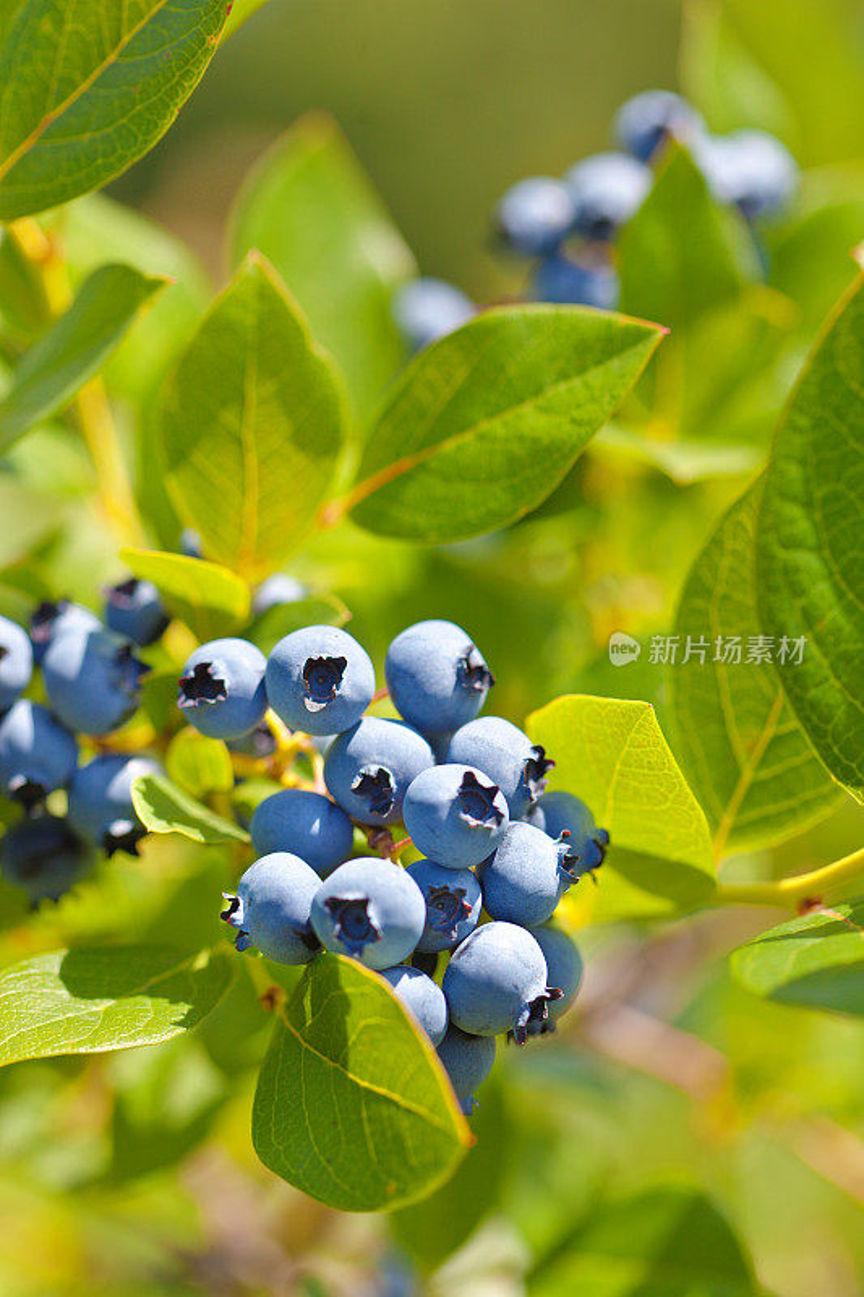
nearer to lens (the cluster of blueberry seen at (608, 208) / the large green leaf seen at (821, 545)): The large green leaf.
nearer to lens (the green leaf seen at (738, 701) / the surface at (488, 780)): The surface at (488, 780).
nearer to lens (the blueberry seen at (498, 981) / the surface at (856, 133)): The blueberry seen at (498, 981).
